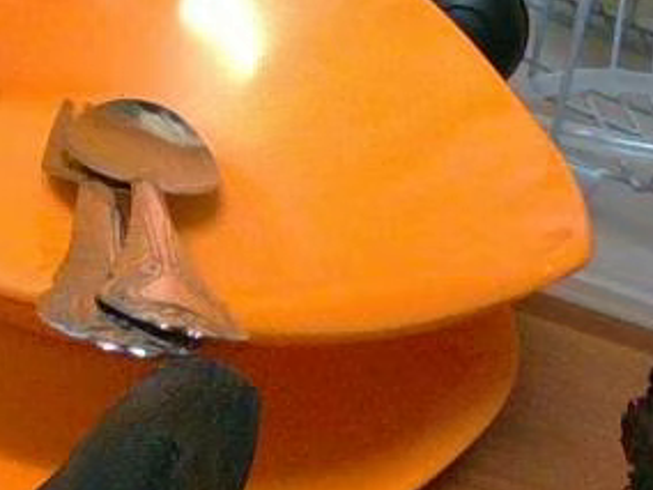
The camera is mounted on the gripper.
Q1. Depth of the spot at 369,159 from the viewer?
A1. 9.3 inches.

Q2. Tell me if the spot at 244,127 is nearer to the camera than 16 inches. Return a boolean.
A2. True

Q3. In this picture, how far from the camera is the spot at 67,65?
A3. 10.1 inches.

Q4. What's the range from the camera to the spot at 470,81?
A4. 9.4 inches.

